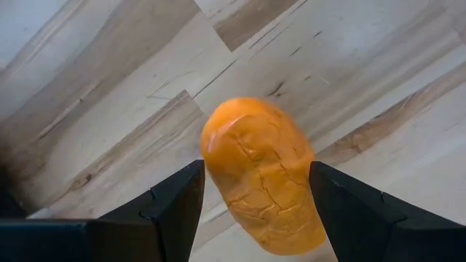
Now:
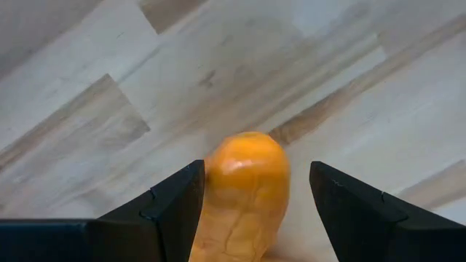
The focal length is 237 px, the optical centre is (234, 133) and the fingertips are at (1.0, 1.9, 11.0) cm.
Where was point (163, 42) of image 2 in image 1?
[235, 58]
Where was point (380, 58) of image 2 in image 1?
[462, 57]
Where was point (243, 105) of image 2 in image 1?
[312, 113]
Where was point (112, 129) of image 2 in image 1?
[187, 140]
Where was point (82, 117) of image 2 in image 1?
[162, 129]
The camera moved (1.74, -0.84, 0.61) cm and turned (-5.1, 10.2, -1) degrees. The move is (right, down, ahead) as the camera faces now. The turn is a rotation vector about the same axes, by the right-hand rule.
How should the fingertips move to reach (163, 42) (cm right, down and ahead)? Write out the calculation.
Same point in image 1: (235, 58)
Lens distortion: small
With the camera's turn undone = (235, 58) rotated by (5.1, -10.2, 1) degrees = (193, 32)
Parallax in x = 193 − 163 = 30 px
Pixels from centre = 193 − 234 = -41 px
Depth = (focal length × move right − pixels from centre × move ahead) / parallax = (237 × 1.74 − (-41) × 0.61) / 30 = (412.38 − (-25.01)) / 30 = 437.39 / 30 = 14.6 cm
Right of the camera = (x − centre x) × depth / focal length = (163 − 234) × 14.6 / 237 = -4.4 cm
Down from the camera = (y − centre y) × depth / focal length = (42 − 133) × 14.6 / 237 = -5.6 cm
Offset = (right, down, depth) − fingertips = (-4.4, -5.6, 14.6) − (1.0, 1.9, 11.0) = (-5.4, -7.5, 3.6) cm
If I closed now, would that point be between the fingertips? no
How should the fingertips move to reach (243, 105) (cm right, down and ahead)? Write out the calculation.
Same point in image 1: (312, 113)
Lens distortion: small
With the camera's turn undone = (312, 113) rotated by (5.1, -10.2, 1) degrees = (268, 94)
Parallax in x = 268 − 243 = 25 px
Pixels from centre = 268 − 234 = 34 px
Depth = (focal length × move right − pixels from centre × move ahead) / parallax = (237 × 1.74 − 34 × 0.61) / 25 = (412.38 − 20.74) / 25 = 391.64 / 25 = 15.7 cm
Right of the camera = (x − centre x) × depth / focal length = (243 − 234) × 15.7 / 237 = 0.6 cm
Down from the camera = (y − centre y) × depth / focal length = (105 − 133) × 15.7 / 237 = -1.9 cm
Offset = (right, down, depth) − fingertips = (0.6, -1.9, 15.7) − (1.0, 1.9, 11.0) = (-0.4, -3.8, 4.7) cm
If I closed now, would that point be between the fingertips? no
